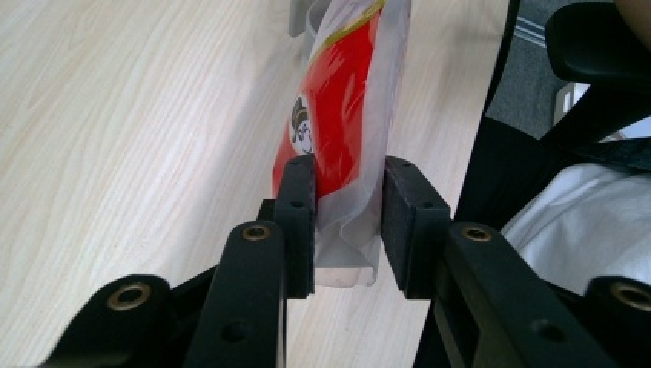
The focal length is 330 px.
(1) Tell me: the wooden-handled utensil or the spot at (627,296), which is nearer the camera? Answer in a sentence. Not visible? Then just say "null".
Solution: null
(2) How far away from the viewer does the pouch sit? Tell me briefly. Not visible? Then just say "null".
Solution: 11.8 centimetres.
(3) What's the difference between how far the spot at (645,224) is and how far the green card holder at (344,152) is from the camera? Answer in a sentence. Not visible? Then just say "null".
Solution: null
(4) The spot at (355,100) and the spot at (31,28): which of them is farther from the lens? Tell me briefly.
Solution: Looks like the spot at (31,28).
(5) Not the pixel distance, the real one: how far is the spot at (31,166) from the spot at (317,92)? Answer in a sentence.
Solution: I get 32.2 centimetres.
